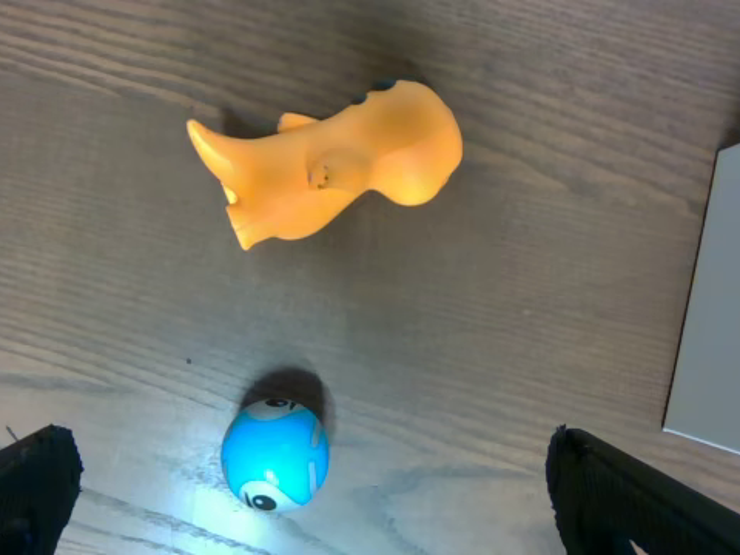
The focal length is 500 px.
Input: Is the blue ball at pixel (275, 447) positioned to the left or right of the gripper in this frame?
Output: left
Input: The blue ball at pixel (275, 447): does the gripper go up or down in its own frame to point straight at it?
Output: down
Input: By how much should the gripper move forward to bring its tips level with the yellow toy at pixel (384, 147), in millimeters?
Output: 195
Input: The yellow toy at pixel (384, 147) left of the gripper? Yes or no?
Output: No.
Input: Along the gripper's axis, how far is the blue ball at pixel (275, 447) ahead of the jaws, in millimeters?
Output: 118
